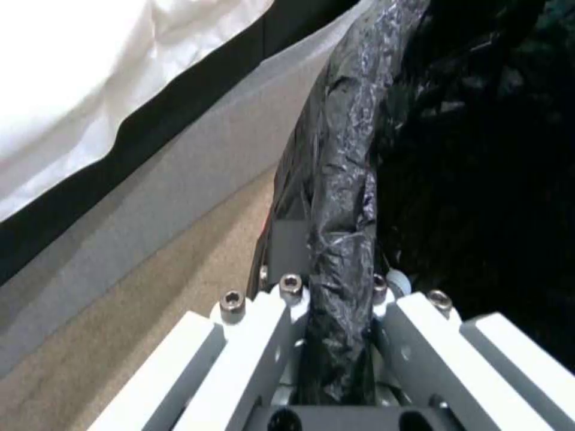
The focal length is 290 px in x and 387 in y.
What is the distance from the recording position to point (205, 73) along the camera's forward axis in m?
0.429

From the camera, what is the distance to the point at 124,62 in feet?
0.881

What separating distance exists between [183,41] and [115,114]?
96mm

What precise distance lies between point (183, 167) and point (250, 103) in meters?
0.151

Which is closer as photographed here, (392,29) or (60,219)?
(392,29)

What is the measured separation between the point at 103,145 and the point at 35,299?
25.8cm

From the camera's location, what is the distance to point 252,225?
0.601m

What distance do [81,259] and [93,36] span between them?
0.295 meters

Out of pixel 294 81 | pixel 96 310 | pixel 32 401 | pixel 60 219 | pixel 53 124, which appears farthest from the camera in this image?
pixel 294 81

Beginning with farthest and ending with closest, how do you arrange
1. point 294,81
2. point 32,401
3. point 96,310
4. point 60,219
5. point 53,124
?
point 294,81 → point 96,310 → point 32,401 → point 60,219 → point 53,124

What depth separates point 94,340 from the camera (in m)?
0.469

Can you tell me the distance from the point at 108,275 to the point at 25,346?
130mm

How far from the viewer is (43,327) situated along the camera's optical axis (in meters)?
0.443

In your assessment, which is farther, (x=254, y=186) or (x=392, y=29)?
(x=254, y=186)

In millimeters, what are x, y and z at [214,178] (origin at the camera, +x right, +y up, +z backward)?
(-140, 52, -566)

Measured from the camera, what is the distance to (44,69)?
218 mm

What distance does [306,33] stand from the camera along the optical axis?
0.609m

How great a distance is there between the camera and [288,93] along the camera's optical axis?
0.603 metres

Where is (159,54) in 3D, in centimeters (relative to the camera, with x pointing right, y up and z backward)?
(-13.5, 12.8, -30.8)

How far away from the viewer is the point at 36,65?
0.701 feet

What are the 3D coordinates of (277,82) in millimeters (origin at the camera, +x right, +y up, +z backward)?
(-17, 193, -566)

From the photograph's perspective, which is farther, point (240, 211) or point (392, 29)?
point (240, 211)

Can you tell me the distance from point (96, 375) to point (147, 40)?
0.386 meters
